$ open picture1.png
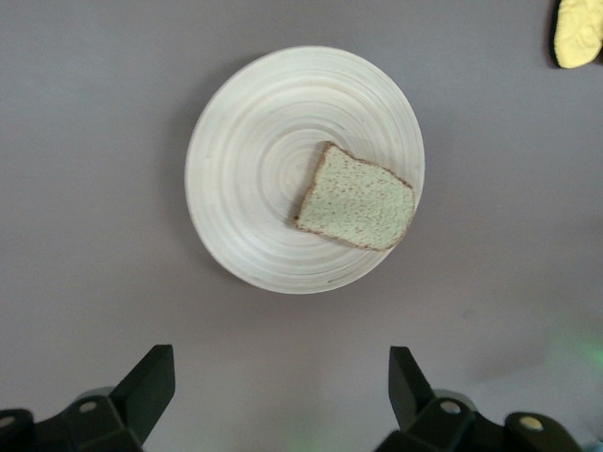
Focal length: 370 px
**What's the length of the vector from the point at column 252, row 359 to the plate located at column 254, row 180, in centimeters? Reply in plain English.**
The distance separating the point at column 252, row 359 and the plate located at column 254, row 180 is roughly 27.3 cm.

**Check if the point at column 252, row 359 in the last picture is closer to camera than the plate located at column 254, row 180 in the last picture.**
no

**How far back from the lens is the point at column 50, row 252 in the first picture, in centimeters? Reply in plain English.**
Seen from the camera, the point at column 50, row 252 in the first picture lies at a depth of 41.0 cm.

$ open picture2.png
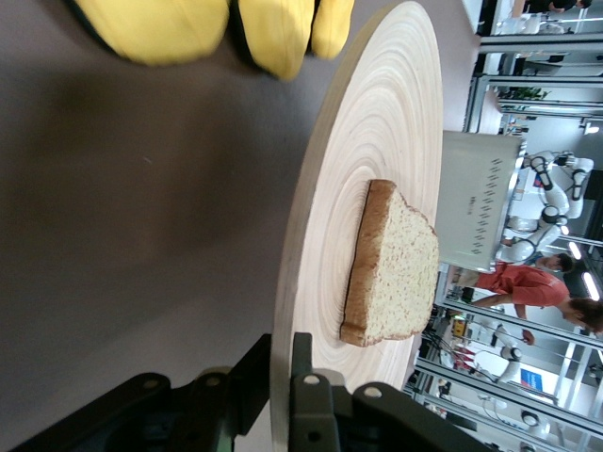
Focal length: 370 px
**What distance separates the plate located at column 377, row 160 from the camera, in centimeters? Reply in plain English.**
The z-distance from the camera to the plate located at column 377, row 160 is 23.6 cm.

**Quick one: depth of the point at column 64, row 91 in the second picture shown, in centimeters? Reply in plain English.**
The distance between the lens and the point at column 64, row 91 in the second picture shown is 13.8 cm.

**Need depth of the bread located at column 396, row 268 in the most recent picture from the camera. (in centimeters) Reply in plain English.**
The camera is separated from the bread located at column 396, row 268 in the most recent picture by 25.3 cm.

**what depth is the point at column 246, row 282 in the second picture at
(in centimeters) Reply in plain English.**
The photo places the point at column 246, row 282 in the second picture at a depth of 27.3 cm.

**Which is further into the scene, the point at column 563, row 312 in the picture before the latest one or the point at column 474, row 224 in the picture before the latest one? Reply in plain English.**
Looking at the point at column 563, row 312 in the picture before the latest one and the point at column 474, row 224 in the picture before the latest one, the one further back is the point at column 563, row 312 in the picture before the latest one.

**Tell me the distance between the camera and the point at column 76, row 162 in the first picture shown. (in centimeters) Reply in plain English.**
The depth of the point at column 76, row 162 in the first picture shown is 39.0 cm.

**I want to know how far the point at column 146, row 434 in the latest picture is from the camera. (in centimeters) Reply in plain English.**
In camera coordinates, the point at column 146, row 434 in the latest picture has a depth of 9.9 cm.

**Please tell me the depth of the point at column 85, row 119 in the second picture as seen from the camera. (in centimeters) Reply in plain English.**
The point at column 85, row 119 in the second picture appears at a camera distance of 14.7 cm.

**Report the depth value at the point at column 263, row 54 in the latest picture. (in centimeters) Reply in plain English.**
Measured from the camera, the point at column 263, row 54 in the latest picture is 20.6 cm away.

